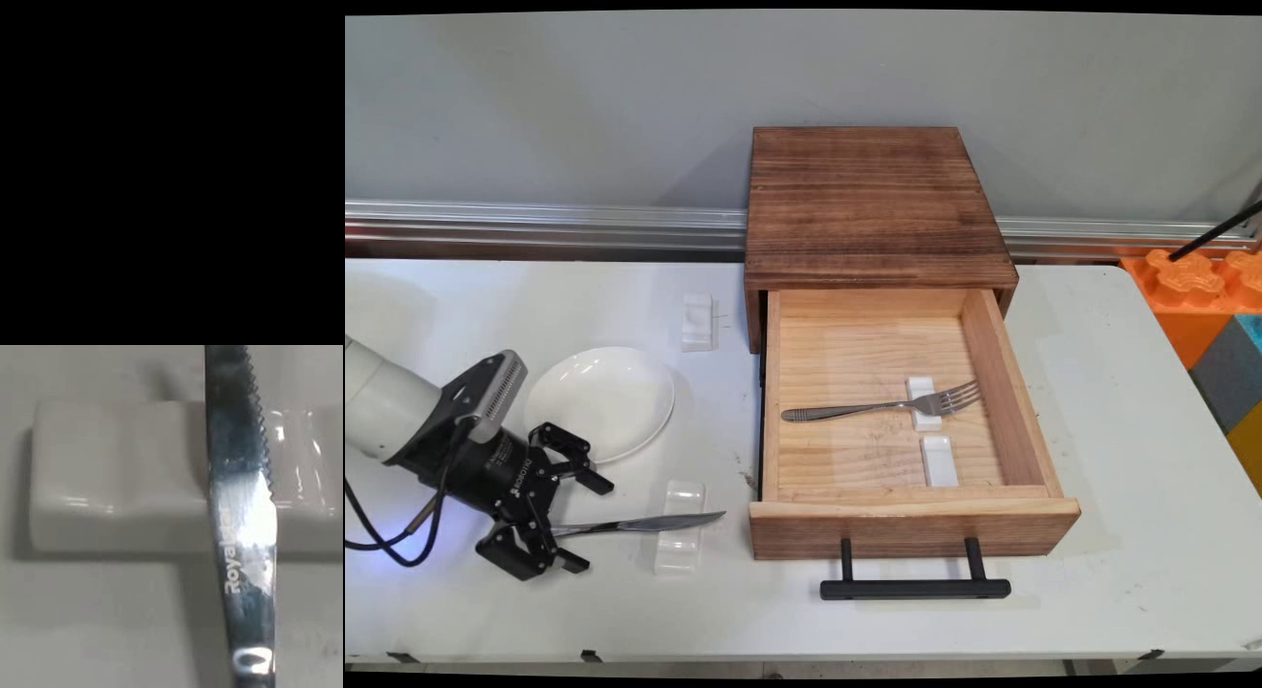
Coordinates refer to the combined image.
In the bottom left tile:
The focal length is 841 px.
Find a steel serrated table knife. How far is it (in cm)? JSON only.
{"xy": [240, 564], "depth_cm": 22.3}
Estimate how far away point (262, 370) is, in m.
0.267
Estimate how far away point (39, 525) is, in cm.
22.2
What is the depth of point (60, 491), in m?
0.219
